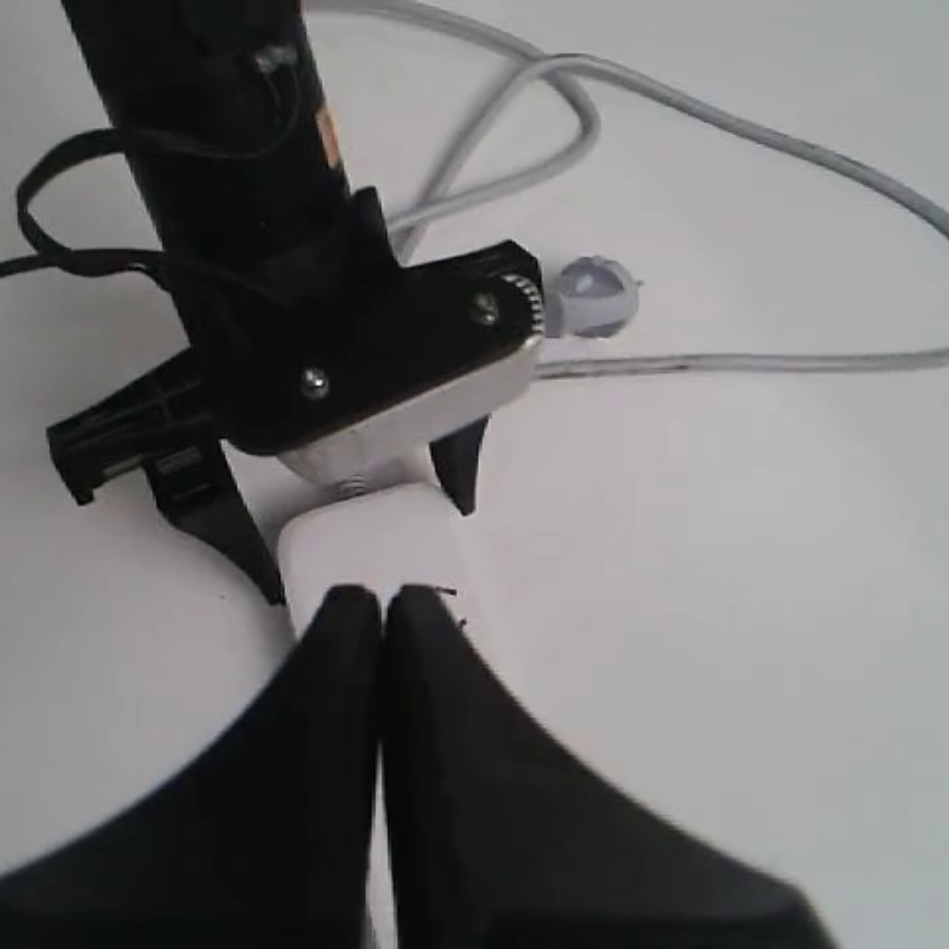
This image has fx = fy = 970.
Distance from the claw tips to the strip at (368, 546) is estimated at 230 millimeters.
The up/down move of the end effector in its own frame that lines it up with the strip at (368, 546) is 88 millimeters down.
